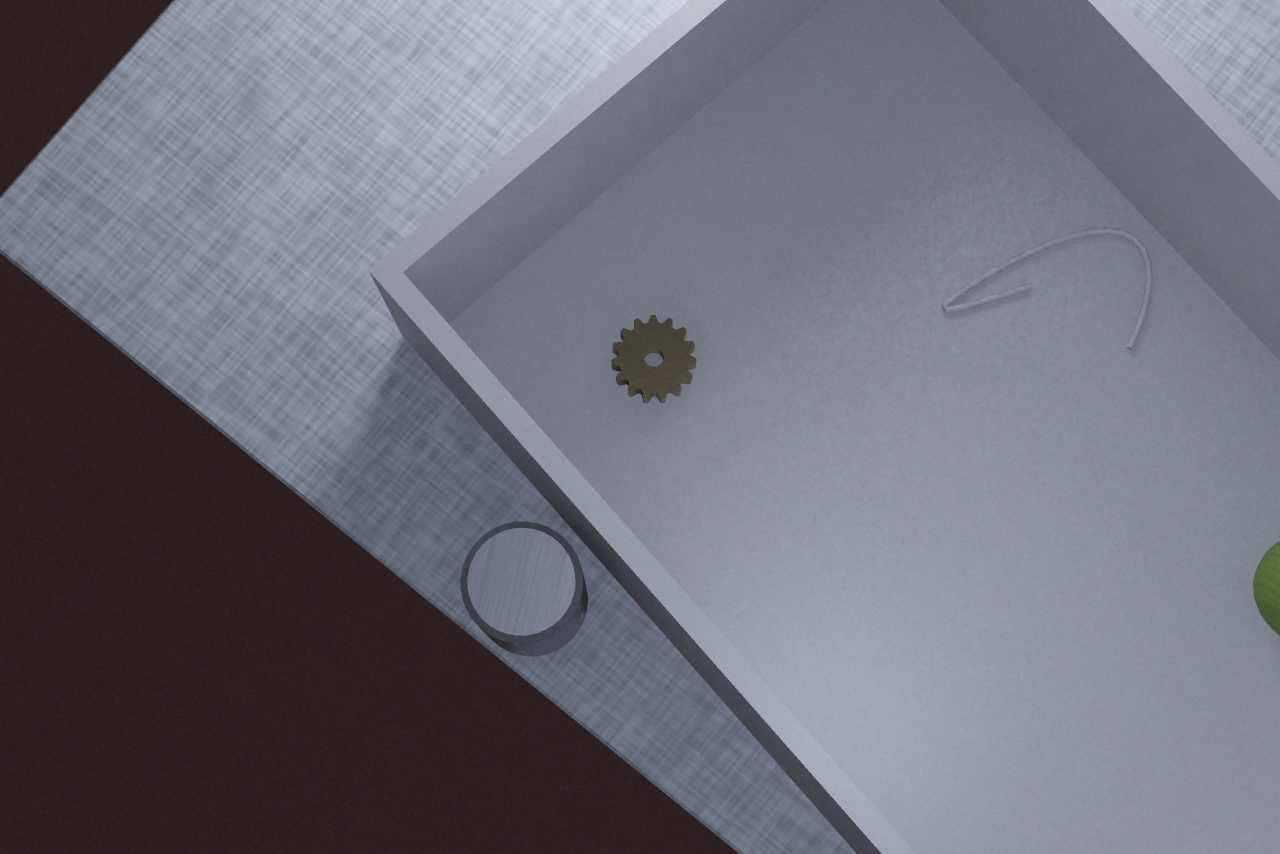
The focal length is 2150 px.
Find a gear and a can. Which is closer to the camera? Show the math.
Gear: at (661, 345), depth ≈ 127.7 cm
Can: at (525, 588), depth ≈ 115.0 cm
Depths: 115.0 < 127.7
Closer: can
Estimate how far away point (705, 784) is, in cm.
125.4
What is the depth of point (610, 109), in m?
1.165
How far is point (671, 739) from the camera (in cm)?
125.8
